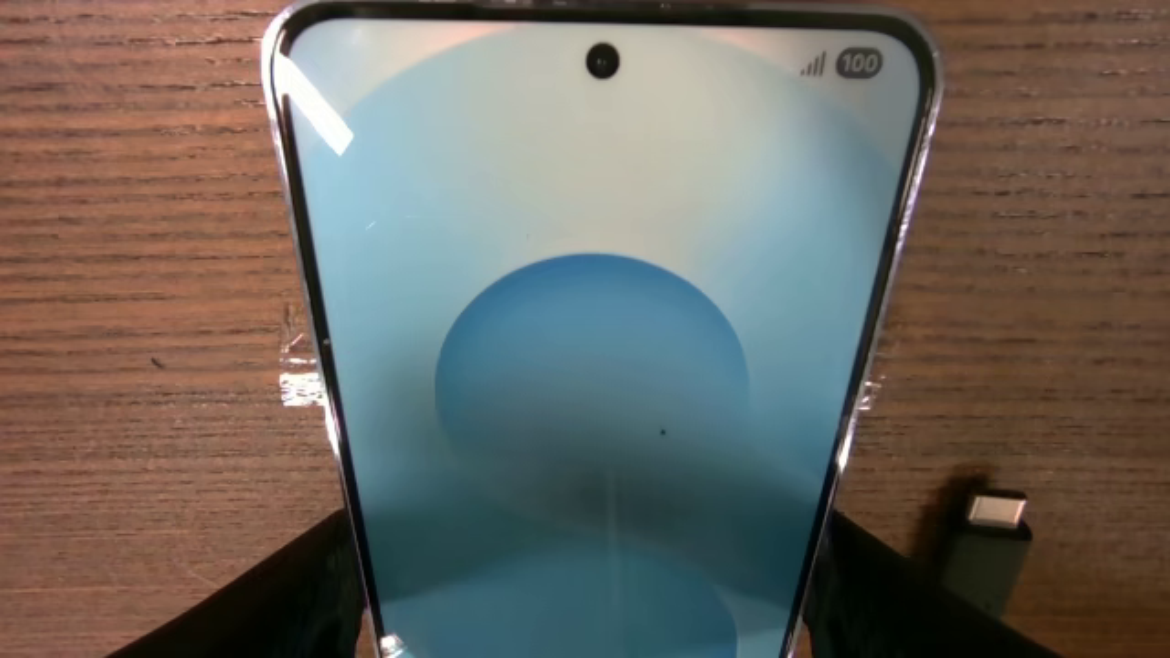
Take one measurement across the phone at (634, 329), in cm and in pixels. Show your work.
True size ≈ 6.8 cm
Endpoints: (315, 329), (874, 329)
Size in the image = 874 − 315 = 559 px
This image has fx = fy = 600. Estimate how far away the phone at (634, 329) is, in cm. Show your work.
Depth = focal length × true size / size in the image = 600 × 6.8 / 559 = 7.3 cm
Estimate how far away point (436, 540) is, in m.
0.083
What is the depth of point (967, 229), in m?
0.078
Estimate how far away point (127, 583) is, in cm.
11.1
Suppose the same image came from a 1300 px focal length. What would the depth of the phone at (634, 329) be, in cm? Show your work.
Depth = focal length × true size / size in the image = 1300 × 6.8 / 559 = 15.8 cm
